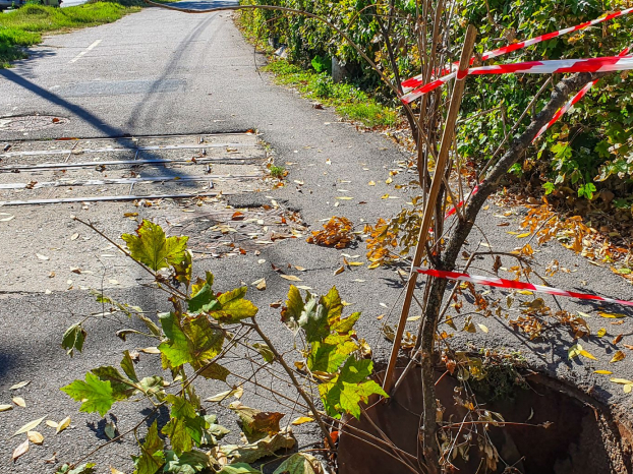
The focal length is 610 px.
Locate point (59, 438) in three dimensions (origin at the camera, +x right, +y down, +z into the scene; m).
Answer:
(-1.16, 0.92, 2.85)

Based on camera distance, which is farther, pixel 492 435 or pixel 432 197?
pixel 492 435

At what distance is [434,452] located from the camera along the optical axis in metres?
2.58

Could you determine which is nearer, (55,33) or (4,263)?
(4,263)

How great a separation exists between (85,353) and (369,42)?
658 centimetres

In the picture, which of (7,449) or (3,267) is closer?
(7,449)

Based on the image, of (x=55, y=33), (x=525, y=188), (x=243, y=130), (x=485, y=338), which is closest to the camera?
(x=485, y=338)

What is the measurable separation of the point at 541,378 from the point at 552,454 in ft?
1.25

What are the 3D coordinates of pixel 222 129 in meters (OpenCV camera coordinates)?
(-1.26, -1.45, 8.46)

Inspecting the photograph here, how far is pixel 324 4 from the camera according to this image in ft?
34.4

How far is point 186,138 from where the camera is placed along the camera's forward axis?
809cm

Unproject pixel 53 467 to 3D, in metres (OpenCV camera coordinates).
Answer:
(-1.12, 0.98, 2.67)

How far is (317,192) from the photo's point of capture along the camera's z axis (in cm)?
609

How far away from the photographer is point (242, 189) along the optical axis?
20.4ft

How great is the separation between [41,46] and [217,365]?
16.4 metres

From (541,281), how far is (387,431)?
1.79 metres

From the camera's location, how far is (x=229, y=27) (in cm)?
2316

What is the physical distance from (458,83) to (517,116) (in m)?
4.06

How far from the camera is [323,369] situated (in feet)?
7.04

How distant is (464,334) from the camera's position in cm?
352

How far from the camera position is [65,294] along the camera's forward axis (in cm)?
418

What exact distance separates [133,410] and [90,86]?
9.26m

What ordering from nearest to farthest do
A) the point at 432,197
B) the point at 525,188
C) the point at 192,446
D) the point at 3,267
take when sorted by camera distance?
the point at 432,197 → the point at 192,446 → the point at 3,267 → the point at 525,188
